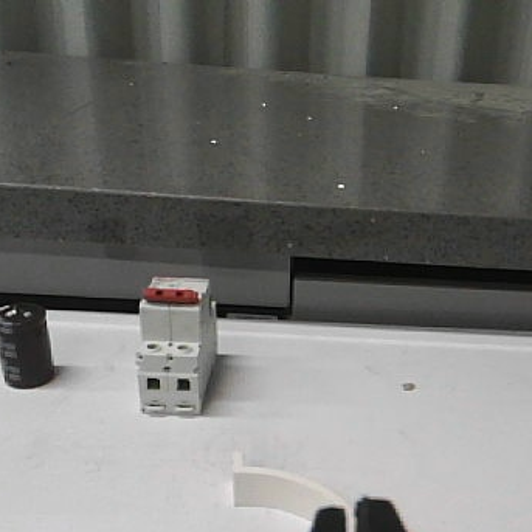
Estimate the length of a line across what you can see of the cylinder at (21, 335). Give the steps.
True size ≈ 5.1 cm
Edge pixels: (17, 305), (29, 386)
Apparent size = sqrt((29 - 17)^2 + (386 - 305)^2) = 82 px
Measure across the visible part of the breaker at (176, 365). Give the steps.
True size ≈ 8.3 cm
Edge pixels: (176, 278), (176, 414)
Apparent size = 414 - 278 = 136 px
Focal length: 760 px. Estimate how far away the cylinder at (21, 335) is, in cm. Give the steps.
Distance from the camera = focal length * true size / apparent size = 760 * 5.1 / 82 = 47.3 cm
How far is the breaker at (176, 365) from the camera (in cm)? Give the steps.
Distance from the camera = focal length * true size / apparent size = 760 * 8.3 / 136 = 46.4 cm
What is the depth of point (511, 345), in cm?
58.2
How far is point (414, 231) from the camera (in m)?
0.549
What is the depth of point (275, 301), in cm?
58.4
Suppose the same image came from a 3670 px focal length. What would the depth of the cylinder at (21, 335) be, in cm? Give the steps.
Distance from the camera = focal length * true size / apparent size = 3670 * 5.1 / 82 = 228.3 cm
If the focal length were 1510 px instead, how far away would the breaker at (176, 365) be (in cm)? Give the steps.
Distance from the camera = focal length * true size / apparent size = 1510 * 8.3 / 136 = 92.2 cm
